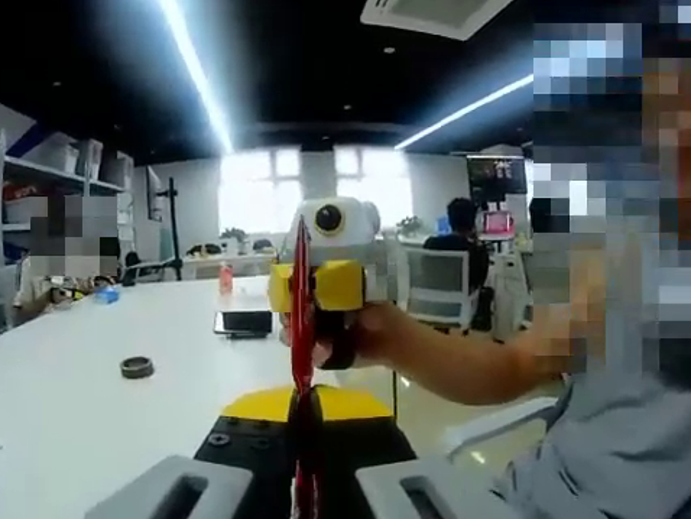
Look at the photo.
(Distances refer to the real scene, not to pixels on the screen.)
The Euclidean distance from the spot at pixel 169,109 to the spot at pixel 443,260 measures 3.473 meters.
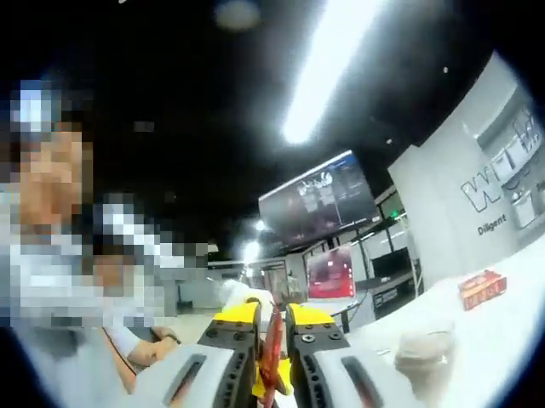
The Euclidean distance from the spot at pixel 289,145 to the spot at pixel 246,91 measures 0.982 meters.
